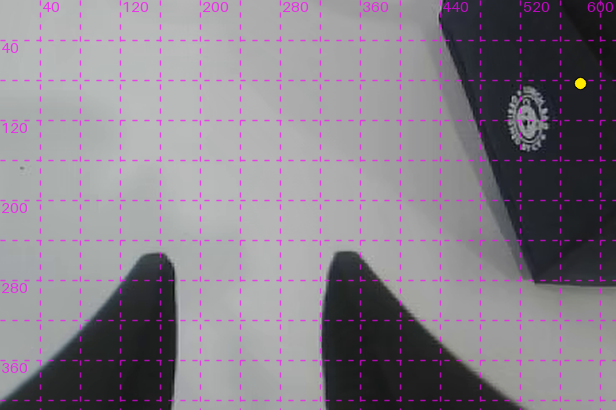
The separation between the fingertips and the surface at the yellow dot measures 18 cm.
